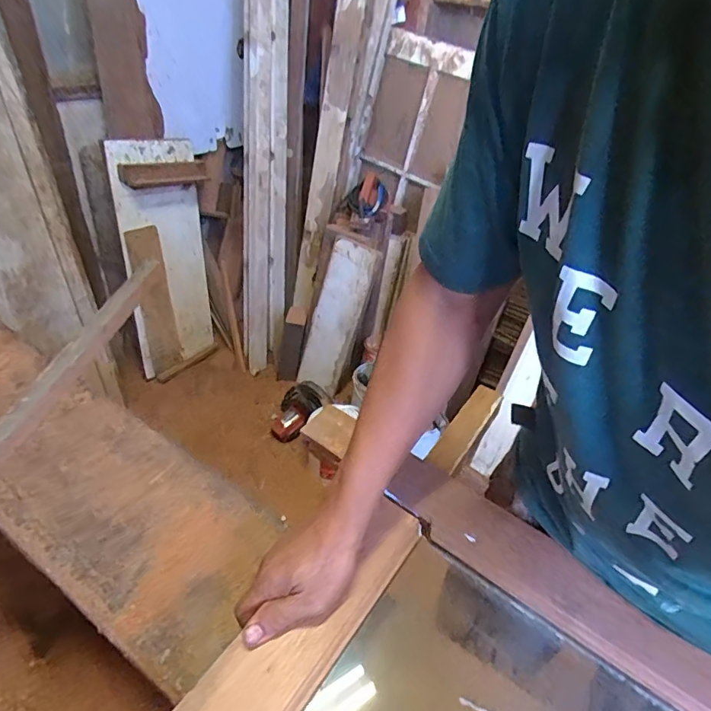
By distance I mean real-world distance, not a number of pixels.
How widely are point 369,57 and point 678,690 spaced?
1.828 metres

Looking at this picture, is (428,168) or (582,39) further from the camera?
(428,168)

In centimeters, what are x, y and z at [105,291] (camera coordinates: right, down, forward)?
(-102.3, -26.3, 191.4)

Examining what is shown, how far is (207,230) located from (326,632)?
1889 millimetres

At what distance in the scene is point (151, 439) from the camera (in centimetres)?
66.0

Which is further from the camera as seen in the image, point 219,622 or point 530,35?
point 219,622

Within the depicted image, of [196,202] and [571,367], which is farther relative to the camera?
[196,202]

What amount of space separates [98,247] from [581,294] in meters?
2.059

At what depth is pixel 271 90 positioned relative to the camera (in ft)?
5.627

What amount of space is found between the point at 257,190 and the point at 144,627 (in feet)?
5.280

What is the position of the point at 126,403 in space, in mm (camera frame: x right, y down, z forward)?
(-841, 175, 1719)

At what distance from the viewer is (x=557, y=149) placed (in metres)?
0.260

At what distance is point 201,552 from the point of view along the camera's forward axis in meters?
0.548

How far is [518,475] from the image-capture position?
573 millimetres

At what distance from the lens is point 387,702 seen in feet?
1.687

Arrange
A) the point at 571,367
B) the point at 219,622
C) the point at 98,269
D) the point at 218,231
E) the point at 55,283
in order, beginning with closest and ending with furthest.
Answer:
the point at 571,367 < the point at 219,622 < the point at 55,283 < the point at 98,269 < the point at 218,231

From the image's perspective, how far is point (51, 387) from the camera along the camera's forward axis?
2.255 feet

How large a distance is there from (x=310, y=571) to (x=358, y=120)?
1681 millimetres

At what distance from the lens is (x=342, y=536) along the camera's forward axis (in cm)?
43.9

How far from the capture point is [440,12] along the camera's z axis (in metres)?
1.580

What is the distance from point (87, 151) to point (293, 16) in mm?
904

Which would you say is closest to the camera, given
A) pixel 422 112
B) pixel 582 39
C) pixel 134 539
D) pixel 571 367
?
pixel 582 39

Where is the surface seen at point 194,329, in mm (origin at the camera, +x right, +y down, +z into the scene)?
(-699, -114, 2031)
